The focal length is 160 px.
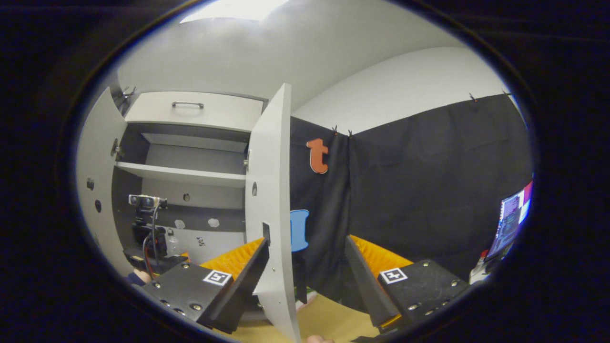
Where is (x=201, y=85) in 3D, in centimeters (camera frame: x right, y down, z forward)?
(-150.5, -147.1, 146.3)

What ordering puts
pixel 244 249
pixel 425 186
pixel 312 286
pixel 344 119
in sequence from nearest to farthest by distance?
pixel 244 249
pixel 425 186
pixel 312 286
pixel 344 119

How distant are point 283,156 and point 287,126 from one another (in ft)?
0.19

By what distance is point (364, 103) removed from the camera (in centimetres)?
132.0

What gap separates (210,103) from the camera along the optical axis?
384 mm

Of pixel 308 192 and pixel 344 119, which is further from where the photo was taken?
pixel 344 119

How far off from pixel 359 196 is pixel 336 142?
51.4cm

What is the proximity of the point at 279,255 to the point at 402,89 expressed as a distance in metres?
1.58

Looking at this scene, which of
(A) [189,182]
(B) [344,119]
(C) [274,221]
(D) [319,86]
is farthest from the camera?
(D) [319,86]

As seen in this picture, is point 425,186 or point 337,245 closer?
point 425,186

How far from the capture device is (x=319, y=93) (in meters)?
2.03

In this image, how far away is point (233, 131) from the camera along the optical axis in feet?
1.39

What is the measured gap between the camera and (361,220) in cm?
102.2

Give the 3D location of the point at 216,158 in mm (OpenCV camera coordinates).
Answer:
(-421, -86, 633)

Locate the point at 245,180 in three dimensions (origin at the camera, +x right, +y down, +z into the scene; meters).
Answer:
(-0.178, 0.020, 0.425)

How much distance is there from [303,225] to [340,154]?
67.6 centimetres

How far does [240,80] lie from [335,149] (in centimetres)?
174.5

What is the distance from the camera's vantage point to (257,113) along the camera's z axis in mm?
474

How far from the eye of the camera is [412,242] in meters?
0.69

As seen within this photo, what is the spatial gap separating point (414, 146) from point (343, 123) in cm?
85.7

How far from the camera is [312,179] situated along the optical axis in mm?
1000

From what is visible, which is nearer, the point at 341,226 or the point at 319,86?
the point at 341,226

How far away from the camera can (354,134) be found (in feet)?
4.44
